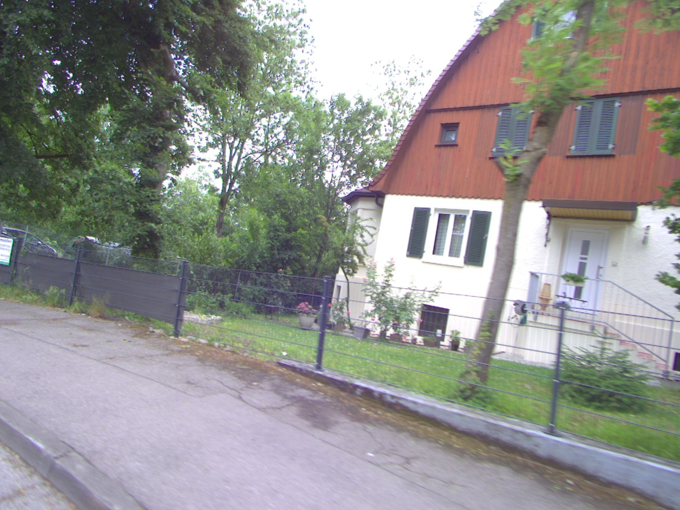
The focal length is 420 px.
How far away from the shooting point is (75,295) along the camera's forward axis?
7014mm

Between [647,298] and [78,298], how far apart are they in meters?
11.7

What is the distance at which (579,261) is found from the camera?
10697 millimetres

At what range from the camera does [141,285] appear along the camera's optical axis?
6.66 metres

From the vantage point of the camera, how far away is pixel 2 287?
7.37 m

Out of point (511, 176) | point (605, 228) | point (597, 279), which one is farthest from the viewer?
point (605, 228)

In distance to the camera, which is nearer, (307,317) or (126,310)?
(126,310)

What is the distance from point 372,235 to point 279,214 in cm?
446

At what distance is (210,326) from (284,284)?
24.3 ft

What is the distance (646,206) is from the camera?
9941mm

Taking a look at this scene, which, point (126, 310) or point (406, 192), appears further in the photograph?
point (406, 192)

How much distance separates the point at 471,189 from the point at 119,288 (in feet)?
30.7

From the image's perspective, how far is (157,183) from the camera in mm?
8462

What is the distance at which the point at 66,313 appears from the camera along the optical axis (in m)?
6.52

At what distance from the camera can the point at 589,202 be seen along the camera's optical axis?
957cm

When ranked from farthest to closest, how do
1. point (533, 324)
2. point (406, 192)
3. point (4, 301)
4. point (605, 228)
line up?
1. point (406, 192)
2. point (605, 228)
3. point (533, 324)
4. point (4, 301)

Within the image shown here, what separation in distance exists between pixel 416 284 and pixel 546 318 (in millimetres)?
2926

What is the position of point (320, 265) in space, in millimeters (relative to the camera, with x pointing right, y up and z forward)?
(-894, -460, 18530)

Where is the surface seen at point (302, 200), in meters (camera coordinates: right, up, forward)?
(-1.52, 2.10, 16.81)

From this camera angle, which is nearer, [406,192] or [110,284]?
[110,284]

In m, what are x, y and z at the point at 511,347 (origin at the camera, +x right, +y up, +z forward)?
(4.39, -2.28, 10.93)

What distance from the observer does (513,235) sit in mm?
4434

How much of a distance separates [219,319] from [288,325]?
2.21 meters
